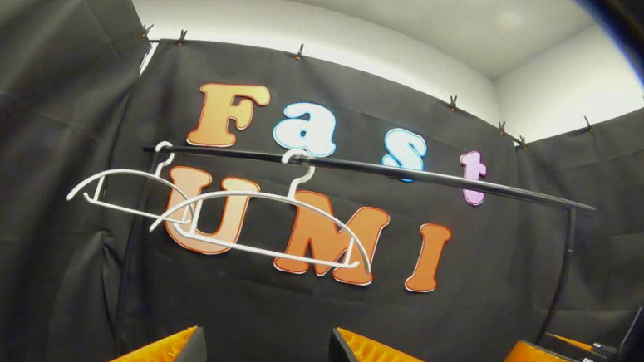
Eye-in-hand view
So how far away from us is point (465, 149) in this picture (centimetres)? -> 96.8
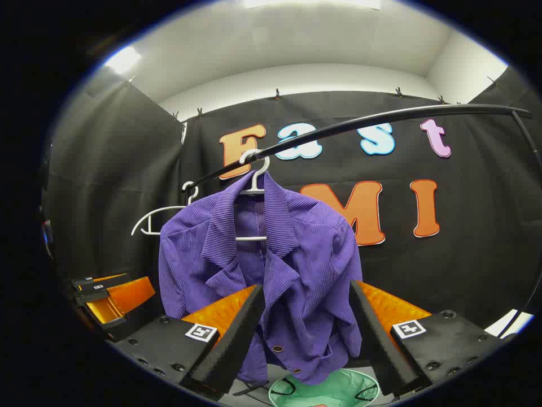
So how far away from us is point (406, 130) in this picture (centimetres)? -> 73.6
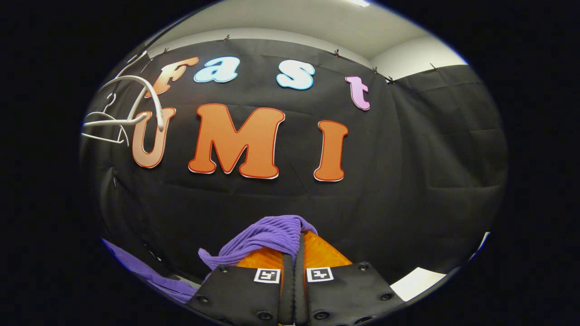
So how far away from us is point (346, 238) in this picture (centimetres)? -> 66.0
